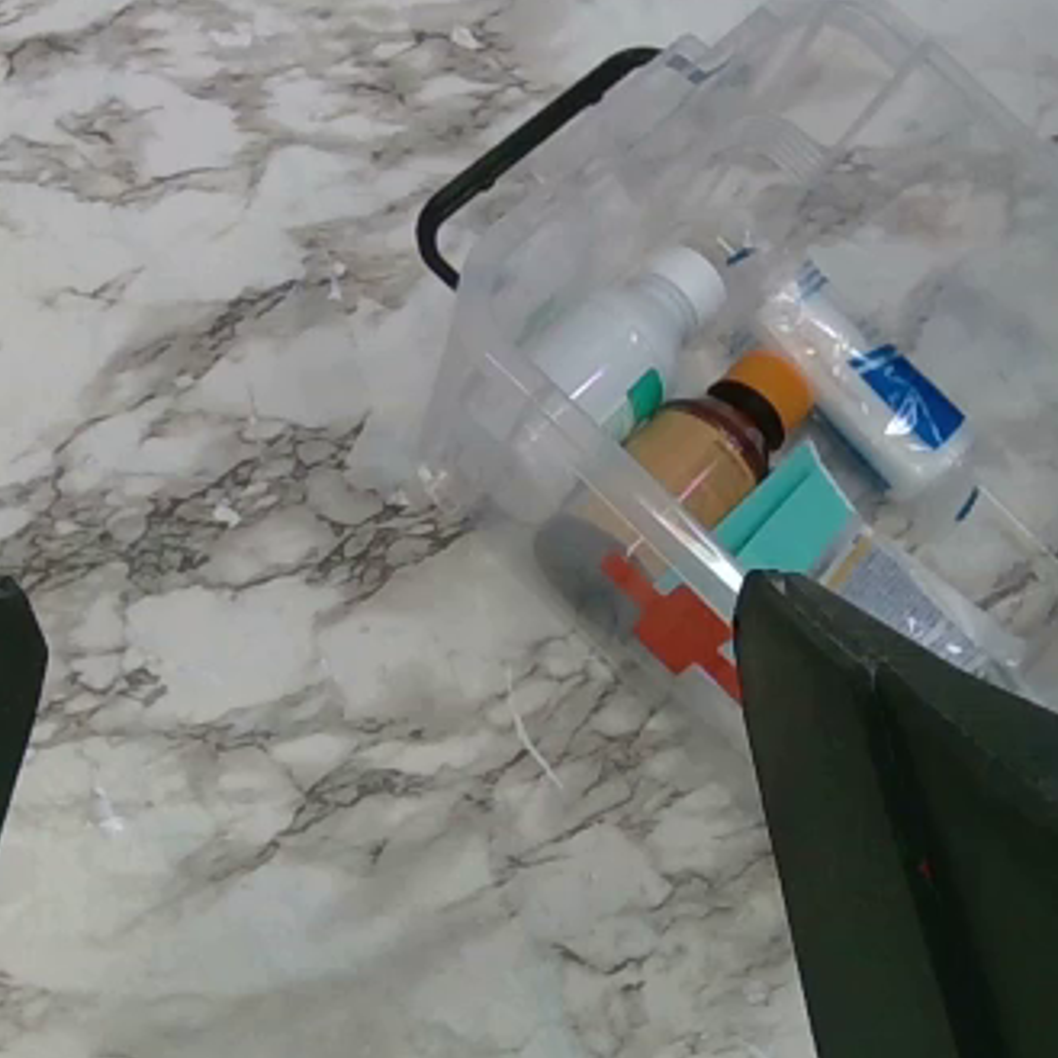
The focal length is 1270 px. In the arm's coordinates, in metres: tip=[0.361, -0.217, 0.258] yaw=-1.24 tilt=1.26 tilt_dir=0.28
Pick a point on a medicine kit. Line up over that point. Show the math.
Medicine kit: pixel (1014, 268)
Spot straight below the gripper: (295, 811)
Error right in the picture: about 0.265 m
Error up in the picture: about 0.199 m
Picture right, in the arm's axes = (cos(yaw), sin(yaw)) = (cos(-1.24), sin(-1.24)) = (0.325, -0.946)
Picture up, in the arm's axes = (-sin(yaw), cos(yaw)) = (0.946, 0.325)
Move = error right * picture right + error up * picture up = 0.265 * (0.325, -0.946) + 0.199 * (0.946, 0.325) = (0.274, -0.186) m
Target = tip + move = (0.361, -0.217) + (0.274, -0.186) = (0.635, -0.403) m
Distance to move = sqrt(0.274^2 + (-0.186)^2) = 0.331 m
Lined up already (within 0.02 m)? 0.331 >= 0.02, so no
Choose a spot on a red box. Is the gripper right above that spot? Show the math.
Red box: pixel (667, 612)
Spot straight below the gripper: (295, 811)
Error right in the picture: about 0.095 m
Error up in the picture: about 0.046 m
Picture right, in the arm's axes = (cos(yaw), sin(yaw)) = (cos(-1.24), sin(-1.24)) = (0.325, -0.946)
Picture up, in the arm's axes = (-sin(yaw), cos(yaw)) = (0.946, 0.325)
Move = error right * picture right + error up * picture up = 0.095 * (0.325, -0.946) + 0.046 * (0.946, 0.325) = (0.074, -0.075) m
Target = tip + move = (0.361, -0.217) + (0.074, -0.075) = (0.435, -0.292) m
Distance to move = sqrt(0.074^2 + (-0.075)^2) = 0.105 m
Lined up (within 0.02 m)? 0.105 >= 0.02, so no
